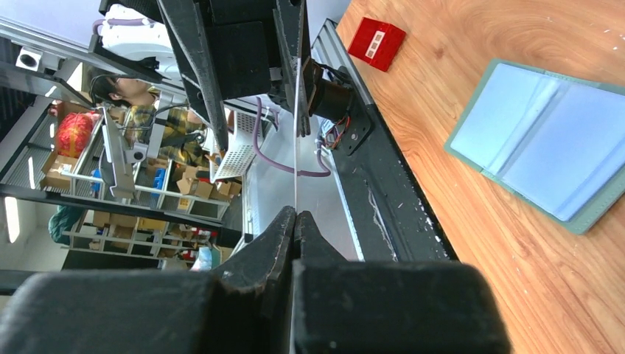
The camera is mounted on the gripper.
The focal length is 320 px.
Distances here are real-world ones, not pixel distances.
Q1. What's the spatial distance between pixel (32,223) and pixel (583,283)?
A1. 578.7 cm.

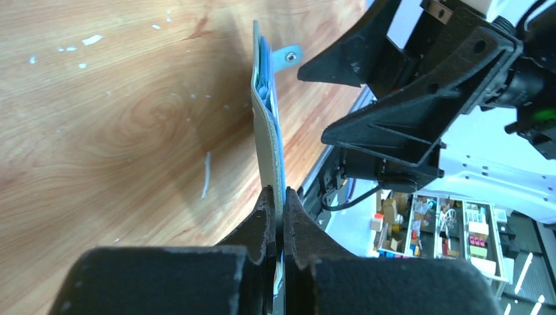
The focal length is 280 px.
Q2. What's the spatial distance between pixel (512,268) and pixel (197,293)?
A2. 552.9 cm.

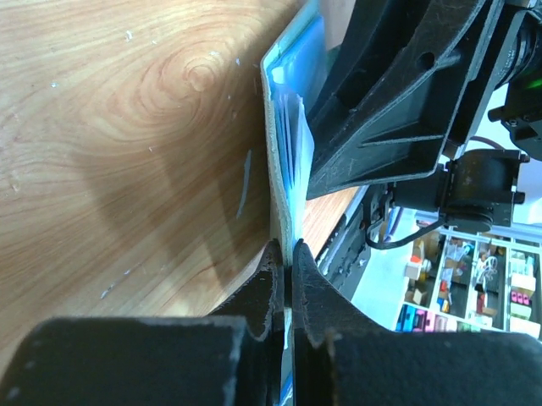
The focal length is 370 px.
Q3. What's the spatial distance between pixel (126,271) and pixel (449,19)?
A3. 16.3 cm.

